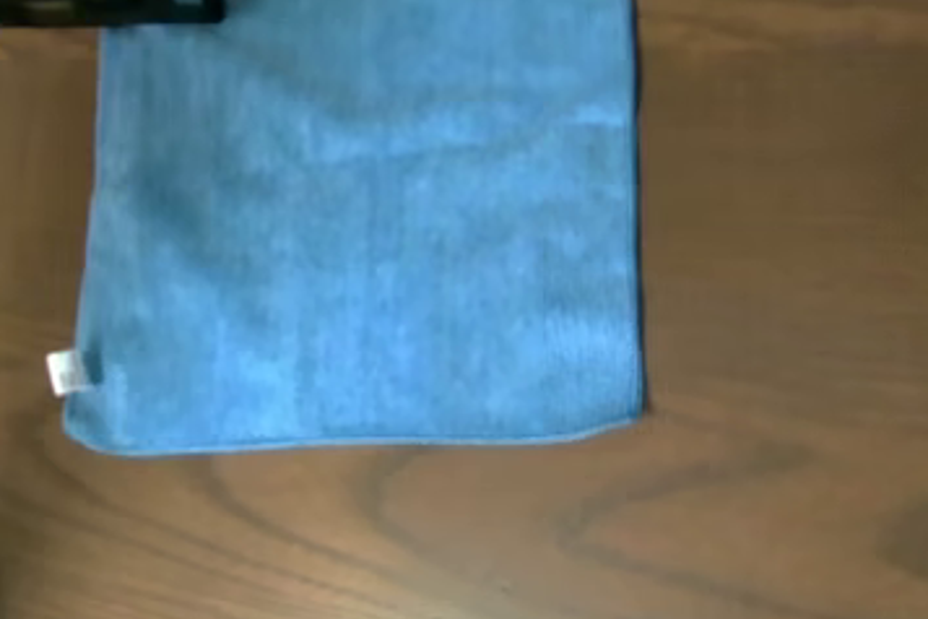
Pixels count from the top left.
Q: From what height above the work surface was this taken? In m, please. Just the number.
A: 0.362
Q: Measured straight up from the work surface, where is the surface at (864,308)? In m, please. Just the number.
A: 0.000
